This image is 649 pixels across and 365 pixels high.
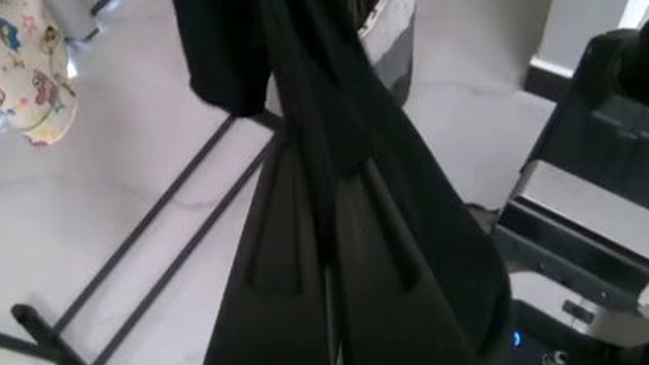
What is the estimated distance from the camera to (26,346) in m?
0.931

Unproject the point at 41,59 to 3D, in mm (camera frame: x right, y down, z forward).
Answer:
(-369, -161, 625)

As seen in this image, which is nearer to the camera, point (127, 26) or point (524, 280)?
point (524, 280)

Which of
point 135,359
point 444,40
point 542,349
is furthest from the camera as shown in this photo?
point 444,40

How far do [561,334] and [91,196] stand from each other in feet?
3.588

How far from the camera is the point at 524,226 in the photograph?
547 mm

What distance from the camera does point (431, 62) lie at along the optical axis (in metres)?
1.290

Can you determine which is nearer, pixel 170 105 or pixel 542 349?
pixel 542 349

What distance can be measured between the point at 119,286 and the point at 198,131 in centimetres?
42.4

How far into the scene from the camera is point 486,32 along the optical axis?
1.312 meters

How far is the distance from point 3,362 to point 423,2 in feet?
4.402

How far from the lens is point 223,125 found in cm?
128.3

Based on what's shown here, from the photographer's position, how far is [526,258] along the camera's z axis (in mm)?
563

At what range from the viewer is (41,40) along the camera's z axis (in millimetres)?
639

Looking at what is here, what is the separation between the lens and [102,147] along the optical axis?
1.313 meters

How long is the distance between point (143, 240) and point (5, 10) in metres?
0.696

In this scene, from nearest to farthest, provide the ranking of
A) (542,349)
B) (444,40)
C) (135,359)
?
1. (542,349)
2. (135,359)
3. (444,40)

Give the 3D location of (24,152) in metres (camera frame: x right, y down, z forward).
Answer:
(-0.833, -0.081, 1.338)

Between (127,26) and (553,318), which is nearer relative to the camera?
(553,318)

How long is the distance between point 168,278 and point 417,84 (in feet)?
2.428

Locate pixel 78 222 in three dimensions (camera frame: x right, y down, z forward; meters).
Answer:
(-0.611, 0.100, 1.222)

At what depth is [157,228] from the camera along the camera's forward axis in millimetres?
1185

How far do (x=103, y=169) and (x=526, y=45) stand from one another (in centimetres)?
109.8
